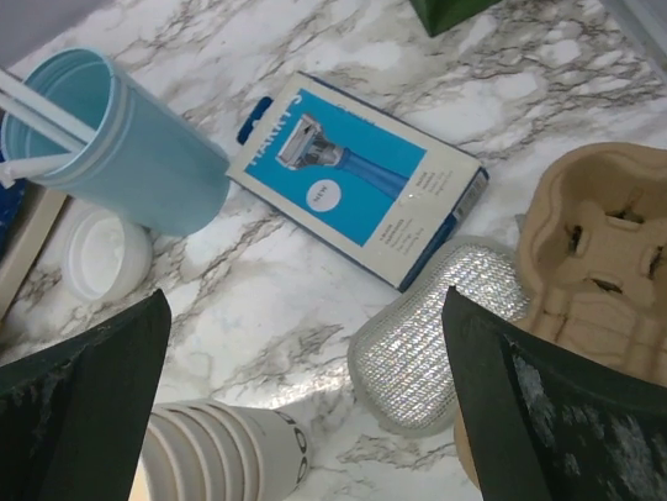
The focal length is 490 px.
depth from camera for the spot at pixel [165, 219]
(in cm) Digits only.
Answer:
43.6
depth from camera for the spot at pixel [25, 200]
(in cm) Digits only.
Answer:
49.9
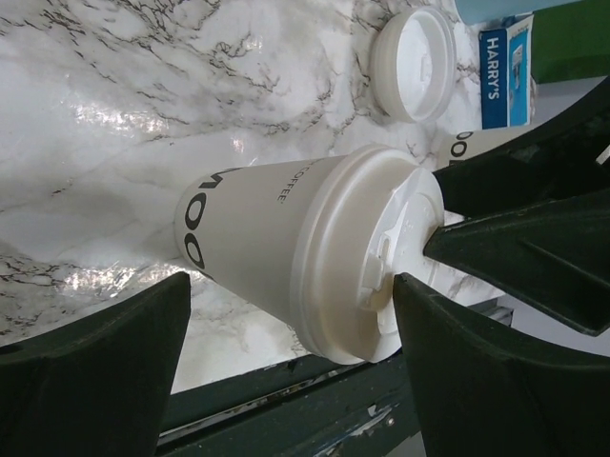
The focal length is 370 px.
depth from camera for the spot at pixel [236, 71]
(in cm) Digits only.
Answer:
21.7
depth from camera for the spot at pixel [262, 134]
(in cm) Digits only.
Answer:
23.9
